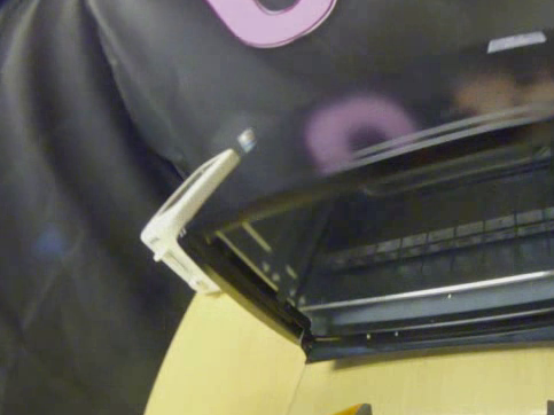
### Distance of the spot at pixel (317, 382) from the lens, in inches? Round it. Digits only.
13

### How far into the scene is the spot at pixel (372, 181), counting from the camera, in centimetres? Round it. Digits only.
18

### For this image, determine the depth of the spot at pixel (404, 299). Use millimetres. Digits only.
285

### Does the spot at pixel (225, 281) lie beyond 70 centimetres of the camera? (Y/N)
N

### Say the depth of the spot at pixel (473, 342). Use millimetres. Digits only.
229

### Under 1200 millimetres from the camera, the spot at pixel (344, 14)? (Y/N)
Y

